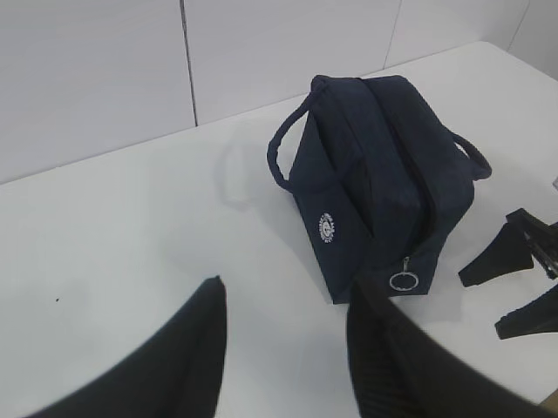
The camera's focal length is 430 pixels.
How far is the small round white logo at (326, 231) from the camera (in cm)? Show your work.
Physical size ≈ 3.6 cm
Endpoints: (326, 213), (326, 243)
Size in pixels = 243 − 213 = 30 px
Depth = focal length × physical size / size in pixels = 430 × 3.6 / 30 = 51.6 cm
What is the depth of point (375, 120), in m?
0.42
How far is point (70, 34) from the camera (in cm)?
51.1
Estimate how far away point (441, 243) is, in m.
0.42
